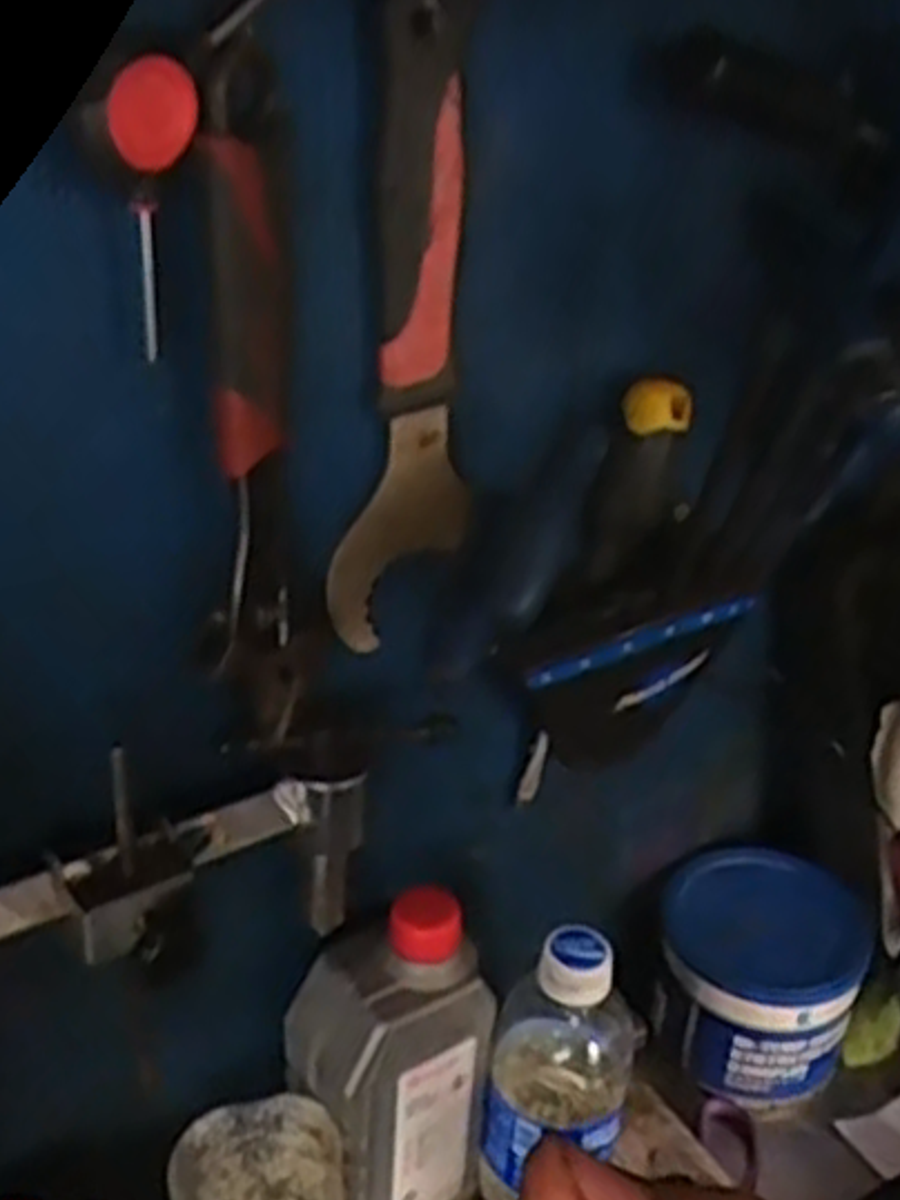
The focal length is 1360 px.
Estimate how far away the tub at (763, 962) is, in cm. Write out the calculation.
Edges: (763, 848), (763, 1110)
True size ~ 13.7 cm
Size in the image = 1110 - 848 = 262 px
Depth = focal length * true size / size in the image = 1360 * 13.7 / 262 = 71.1 cm
